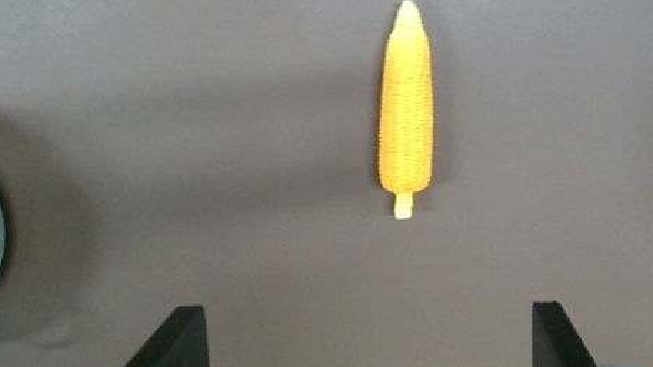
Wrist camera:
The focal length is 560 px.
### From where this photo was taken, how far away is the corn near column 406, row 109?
50.8 centimetres

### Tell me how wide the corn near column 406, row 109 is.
5.1 centimetres

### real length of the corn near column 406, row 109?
21.2 centimetres

